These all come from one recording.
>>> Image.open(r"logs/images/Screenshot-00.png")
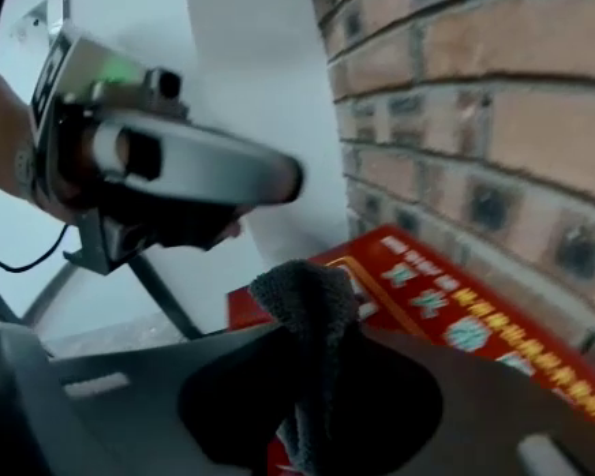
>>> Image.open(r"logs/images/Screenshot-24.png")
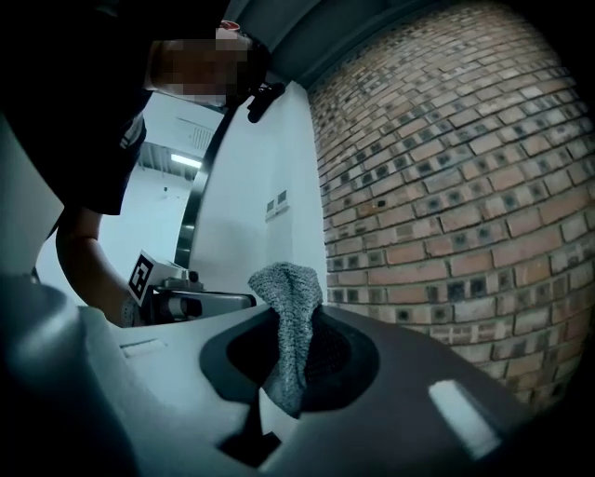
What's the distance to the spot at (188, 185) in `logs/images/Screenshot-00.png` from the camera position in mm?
Approx. 82 mm.
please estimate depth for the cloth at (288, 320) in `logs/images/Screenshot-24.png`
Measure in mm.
Approx. 86 mm.
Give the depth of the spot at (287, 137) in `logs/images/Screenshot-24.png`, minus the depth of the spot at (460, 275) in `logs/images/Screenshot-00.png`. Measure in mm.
576 mm.
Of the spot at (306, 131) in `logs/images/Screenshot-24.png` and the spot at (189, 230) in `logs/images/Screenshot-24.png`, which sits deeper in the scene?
The spot at (306, 131) in `logs/images/Screenshot-24.png`.
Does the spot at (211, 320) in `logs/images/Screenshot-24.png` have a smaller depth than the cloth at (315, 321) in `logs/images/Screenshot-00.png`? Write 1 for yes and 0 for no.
1
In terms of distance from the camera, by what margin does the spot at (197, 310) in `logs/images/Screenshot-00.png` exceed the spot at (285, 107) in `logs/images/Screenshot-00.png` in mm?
Approx. 352 mm.
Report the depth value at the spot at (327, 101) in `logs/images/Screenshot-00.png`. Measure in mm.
Approx. 277 mm.
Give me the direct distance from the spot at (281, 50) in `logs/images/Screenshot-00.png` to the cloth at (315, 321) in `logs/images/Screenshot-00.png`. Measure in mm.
Approx. 341 mm.
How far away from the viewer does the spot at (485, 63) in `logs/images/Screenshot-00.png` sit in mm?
Approx. 71 mm.
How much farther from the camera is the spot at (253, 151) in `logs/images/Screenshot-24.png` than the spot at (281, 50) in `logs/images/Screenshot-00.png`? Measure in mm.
470 mm.
